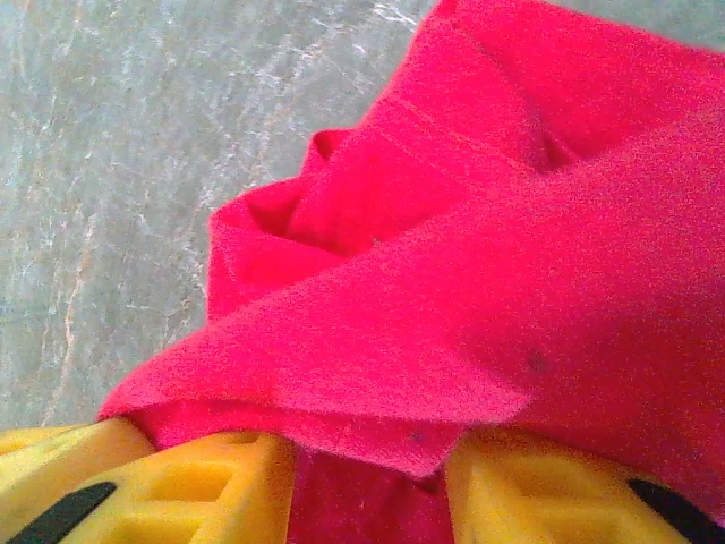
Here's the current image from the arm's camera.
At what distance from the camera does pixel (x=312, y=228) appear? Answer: 11.7 cm.
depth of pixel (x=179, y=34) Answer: 21.4 cm.
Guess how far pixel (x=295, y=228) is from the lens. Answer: 12.2 cm.
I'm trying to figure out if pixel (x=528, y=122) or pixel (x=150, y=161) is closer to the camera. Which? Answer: Pixel (x=528, y=122).
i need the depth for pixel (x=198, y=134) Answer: 21.0 cm.
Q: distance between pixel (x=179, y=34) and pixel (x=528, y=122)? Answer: 19.3 cm.
